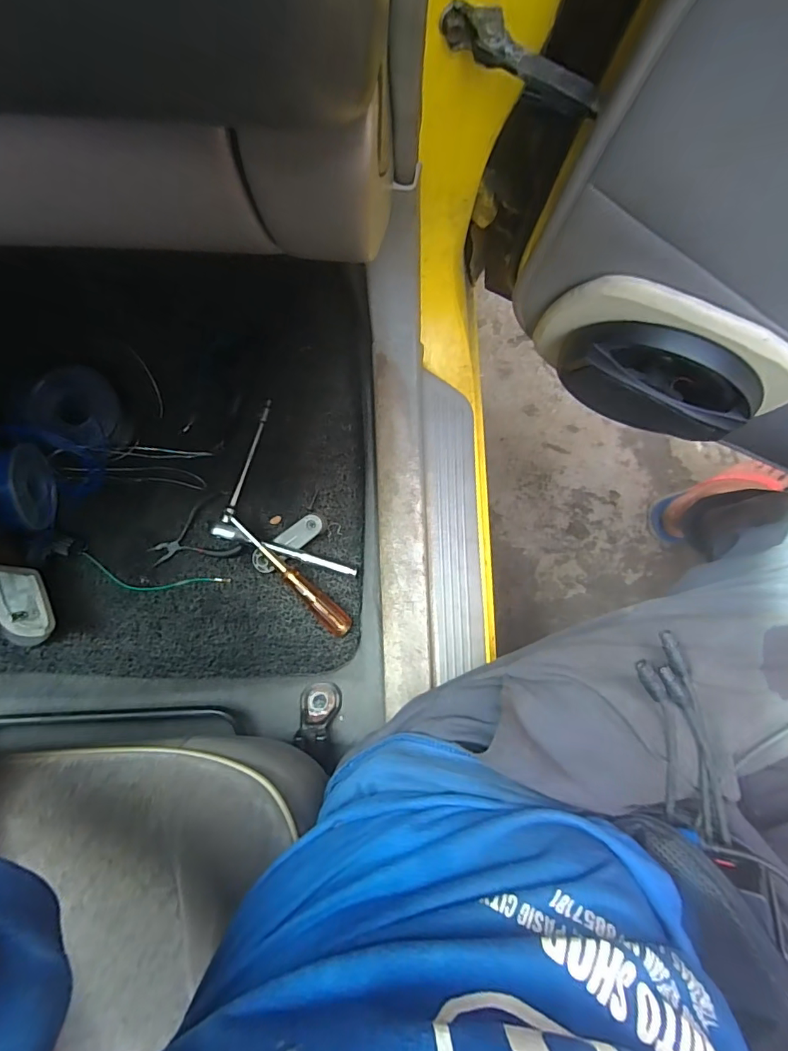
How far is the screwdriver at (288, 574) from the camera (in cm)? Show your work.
Edges: (229, 514), (348, 633)
True span parallel to the image plane ≈ 21.2 cm
Apparent span = sqrt((348 - 229)^2 + (633 - 514)^2) = 168 px
Focal length ≈ 480 px
Depth = focal length * true span / apparent span = 480 * 21.2 / 168 = 60.6 cm
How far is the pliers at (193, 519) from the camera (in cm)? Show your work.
Edges: (220, 494), (155, 567)
True span parallel to the image plane ≈ 12.5 cm
Apparent span = sqrt((220 - 155)^2 + (567 - 494)^2) = 98 px
Depth = focal length * true span / apparent span = 480 * 12.5 / 98 = 61.2 cm
